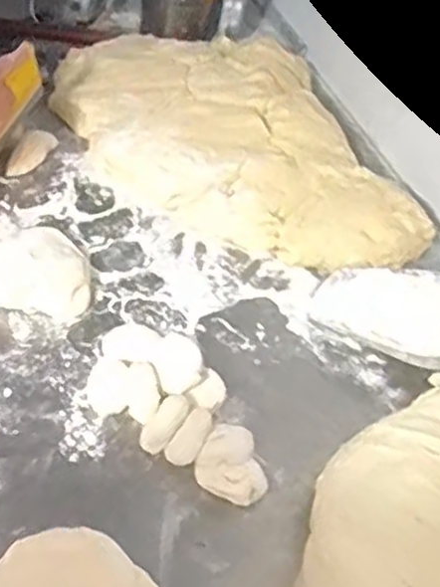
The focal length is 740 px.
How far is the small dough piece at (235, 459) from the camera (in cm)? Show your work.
Edges: (235, 425), (235, 505)
Real span ≈ 8.1 cm
Span in the image = 505 − 425 = 80 px
Distance from the camera = focal length × real span ÷ span in the image = 740 × 8.1 ÷ 80 = 74.9 cm
